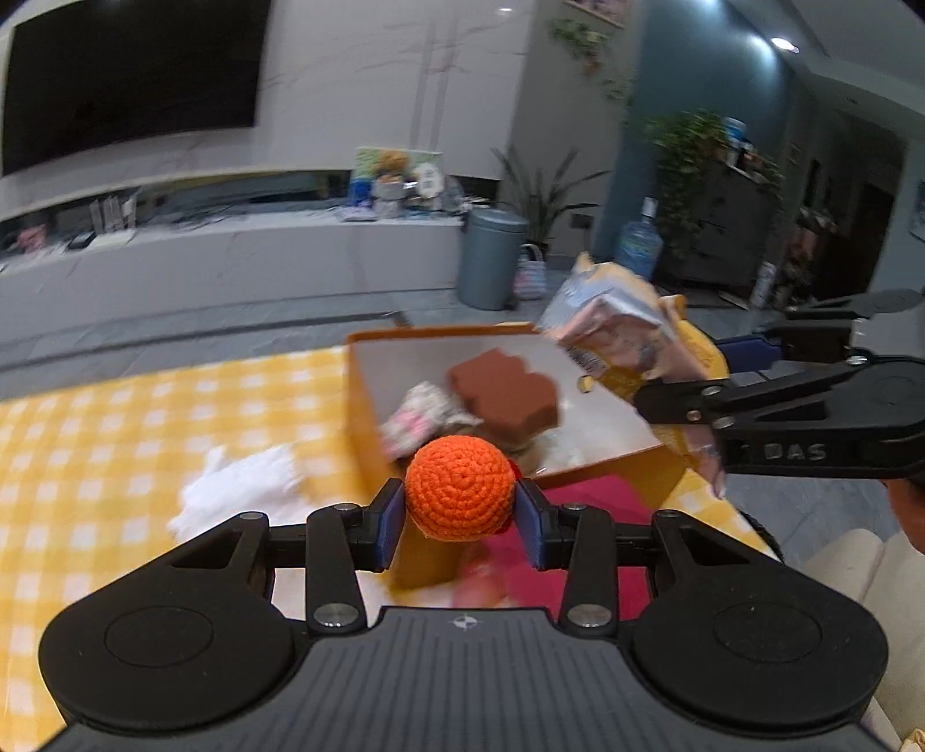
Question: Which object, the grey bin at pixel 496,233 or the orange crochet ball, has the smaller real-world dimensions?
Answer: The orange crochet ball

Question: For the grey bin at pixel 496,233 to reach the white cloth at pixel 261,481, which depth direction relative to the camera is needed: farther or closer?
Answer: Closer

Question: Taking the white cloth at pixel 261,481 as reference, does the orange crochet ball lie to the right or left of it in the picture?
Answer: Right

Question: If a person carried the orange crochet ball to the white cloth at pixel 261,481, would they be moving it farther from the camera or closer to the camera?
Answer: Farther

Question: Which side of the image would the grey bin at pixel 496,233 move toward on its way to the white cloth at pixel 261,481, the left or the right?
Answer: Left

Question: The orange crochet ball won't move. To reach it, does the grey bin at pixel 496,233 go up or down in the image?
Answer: Down

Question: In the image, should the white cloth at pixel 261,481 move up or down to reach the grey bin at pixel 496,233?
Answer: Up

